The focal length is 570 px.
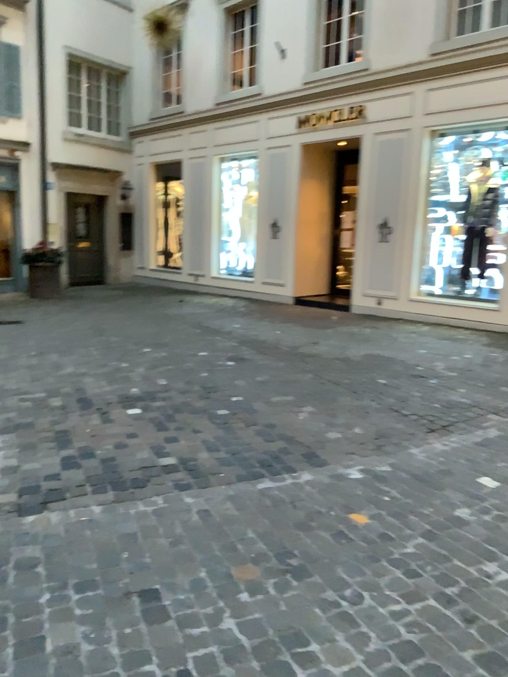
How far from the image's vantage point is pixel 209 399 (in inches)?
173

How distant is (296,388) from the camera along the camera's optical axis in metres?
4.70

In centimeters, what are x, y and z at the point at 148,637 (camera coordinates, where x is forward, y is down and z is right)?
(182, 99, -34)

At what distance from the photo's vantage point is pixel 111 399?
4.32 meters

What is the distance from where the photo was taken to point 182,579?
2.13 m

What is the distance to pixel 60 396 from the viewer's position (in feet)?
14.2

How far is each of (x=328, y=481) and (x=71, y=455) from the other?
1.49 m

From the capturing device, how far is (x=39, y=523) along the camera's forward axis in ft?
8.32

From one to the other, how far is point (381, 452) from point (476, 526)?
0.95m

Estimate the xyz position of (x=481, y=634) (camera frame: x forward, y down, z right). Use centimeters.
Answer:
(185, 99, 75)

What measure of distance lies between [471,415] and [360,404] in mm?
811

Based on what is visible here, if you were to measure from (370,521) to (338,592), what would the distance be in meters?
0.59

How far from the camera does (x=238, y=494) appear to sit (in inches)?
113

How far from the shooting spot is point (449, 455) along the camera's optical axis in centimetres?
343

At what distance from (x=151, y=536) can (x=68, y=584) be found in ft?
1.40

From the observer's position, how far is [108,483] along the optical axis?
2951mm

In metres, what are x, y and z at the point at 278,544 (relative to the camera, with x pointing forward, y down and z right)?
(2.39, 0.90, 0.11)

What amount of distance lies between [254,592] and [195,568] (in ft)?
0.89
